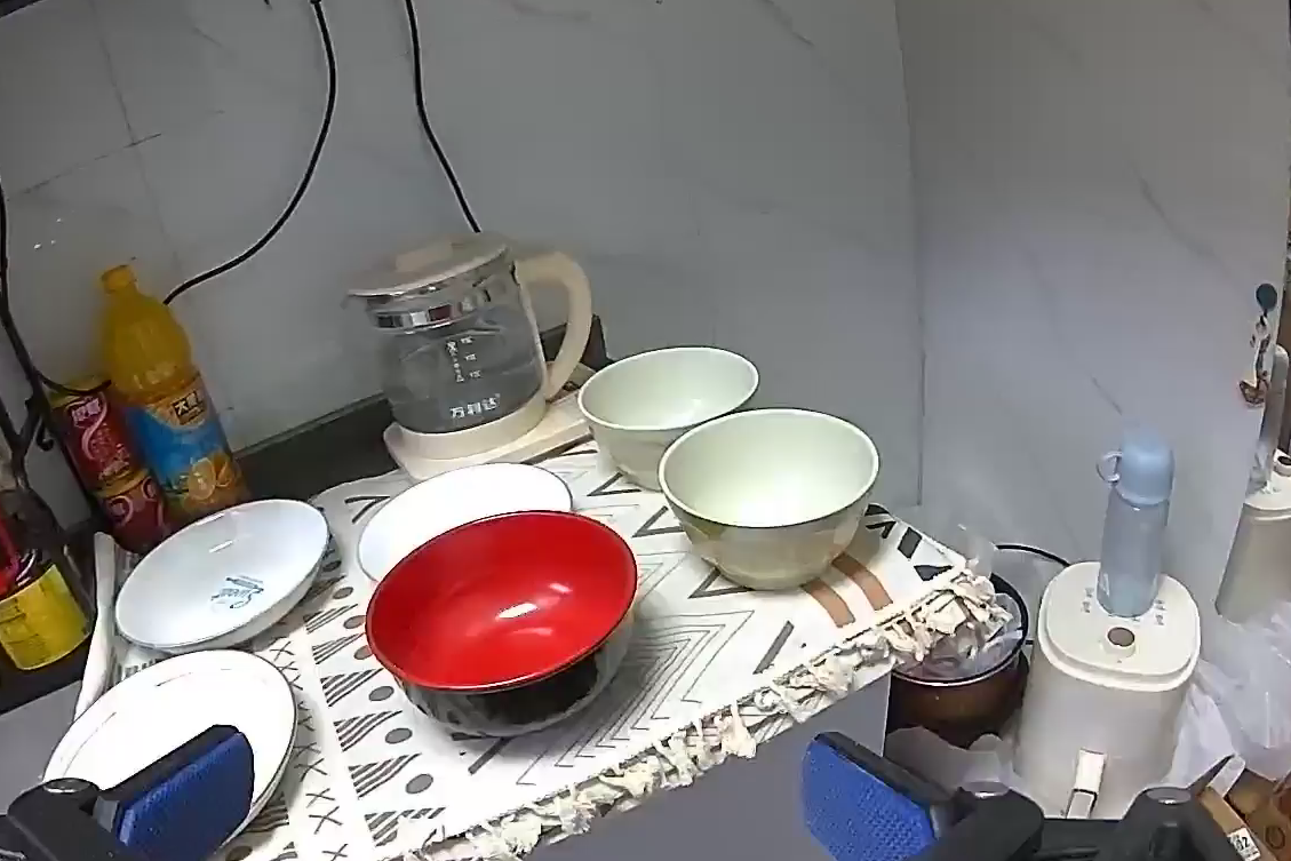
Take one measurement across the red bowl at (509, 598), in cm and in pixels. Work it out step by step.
True size ≈ 16.6 cm
Edges: (367, 638), (636, 566)
Size in pixels = sqrt((636 - 367)^2 + (638 - 566)^2) = 278 px
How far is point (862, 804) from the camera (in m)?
0.11
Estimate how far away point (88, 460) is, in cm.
73.0
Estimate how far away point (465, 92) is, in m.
0.78
